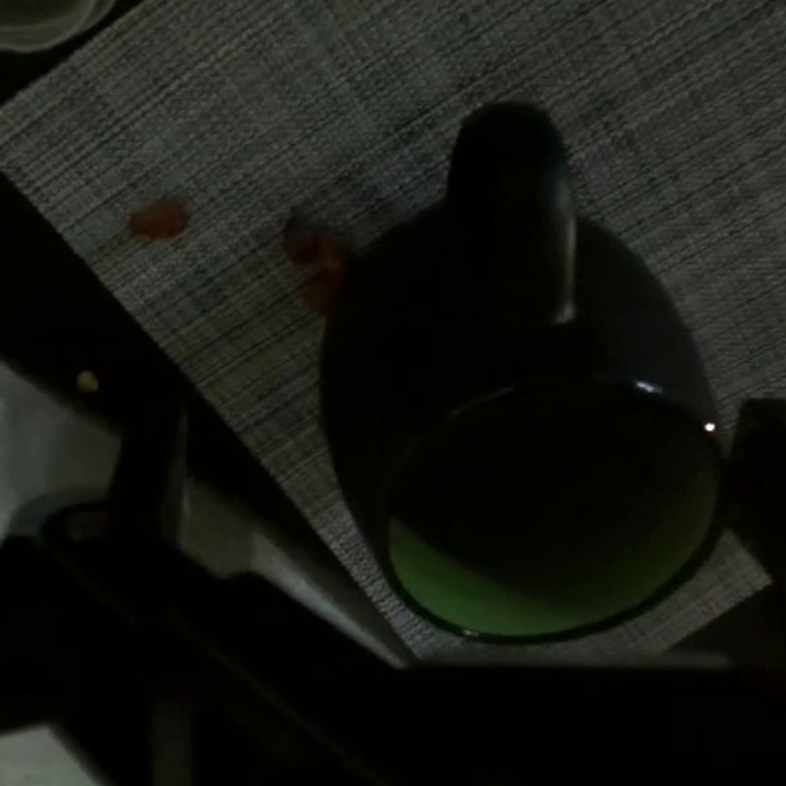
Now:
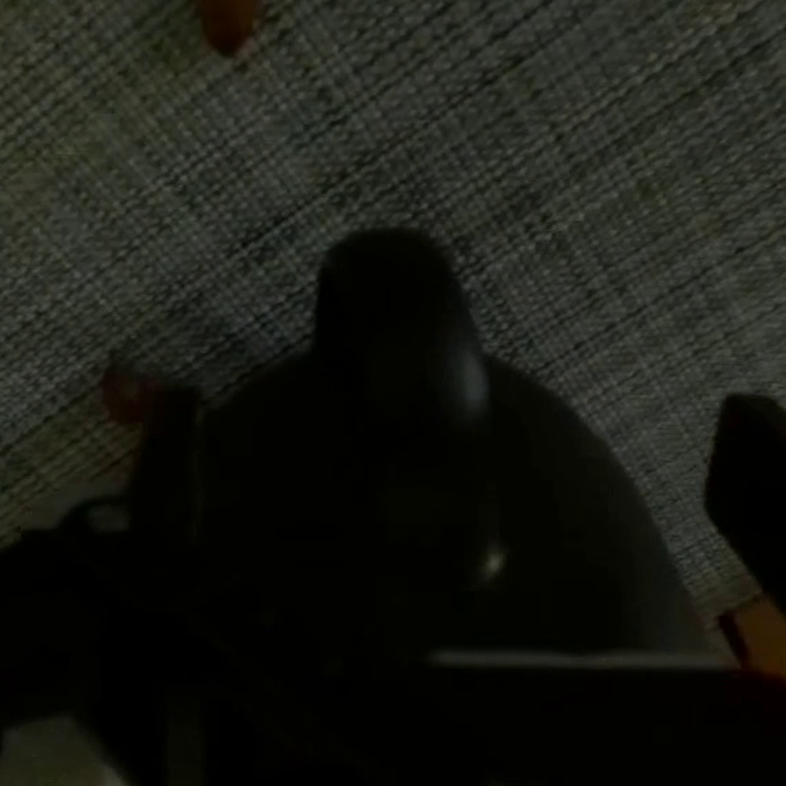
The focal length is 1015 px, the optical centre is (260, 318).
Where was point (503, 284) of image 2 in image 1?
[585, 169]
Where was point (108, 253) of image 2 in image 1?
[300, 131]
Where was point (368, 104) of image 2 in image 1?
[495, 26]
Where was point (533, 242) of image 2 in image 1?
[609, 137]
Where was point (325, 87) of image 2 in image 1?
[465, 13]
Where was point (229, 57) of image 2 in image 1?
out of view
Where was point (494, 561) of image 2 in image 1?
[574, 312]
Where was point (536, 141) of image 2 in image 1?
[615, 59]
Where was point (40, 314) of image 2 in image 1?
[246, 176]
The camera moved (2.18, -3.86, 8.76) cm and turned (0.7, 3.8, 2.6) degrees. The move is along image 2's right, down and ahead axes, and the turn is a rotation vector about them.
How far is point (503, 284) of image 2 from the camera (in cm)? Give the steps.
Match in image 1: (585, 169)
Lens distortion: small
With the camera's turn undone = (585, 169) rotated by (-0.7, -3.8, -2.6) degrees = (505, 171)
Disparity in y = 171 - 284 = -113 px
Pixels from centre = 171 - 318 = -147 px
Depth = (focal length · move down - pixels from centre · move ahead) / disparity = (1015 · (-3.86) - (-147) · 8.76) / (-113) = (-3917.9 - (-1287.72)) / (-113) = -2630.18 / (-113) = 23.3 cm
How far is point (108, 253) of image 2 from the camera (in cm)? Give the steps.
Match in image 1: (300, 131)
Lens distortion: small
With the camera's turn undone = (300, 131) rotated by (-0.7, -3.8, -2.6) degrees = (224, 144)
Disparity in x = 224 - 108 = 116 px
Pixels from centre = 224 - 260 = -36 px
Depth = (focal length · move right - pixels from centre · move ahead) / disparity = (1015 · 2.18 - (-36) · 8.76) / 116 = (2212.7 - (-315.36)) / 116 = 2528.06 / 116 = 21.8 cm
